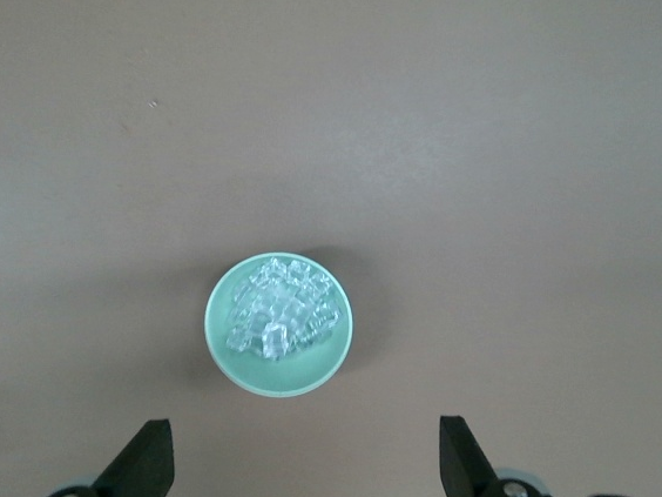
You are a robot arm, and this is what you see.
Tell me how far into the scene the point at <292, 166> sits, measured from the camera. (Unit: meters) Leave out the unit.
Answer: 0.450
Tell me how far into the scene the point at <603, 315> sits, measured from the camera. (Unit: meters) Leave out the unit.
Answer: 0.463
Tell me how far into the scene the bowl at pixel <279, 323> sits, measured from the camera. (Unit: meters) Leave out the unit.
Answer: 0.436
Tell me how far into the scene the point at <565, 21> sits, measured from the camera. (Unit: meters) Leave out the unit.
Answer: 0.434
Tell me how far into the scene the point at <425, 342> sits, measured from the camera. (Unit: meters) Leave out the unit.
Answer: 0.467
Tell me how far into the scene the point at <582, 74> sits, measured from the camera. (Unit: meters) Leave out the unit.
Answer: 0.439
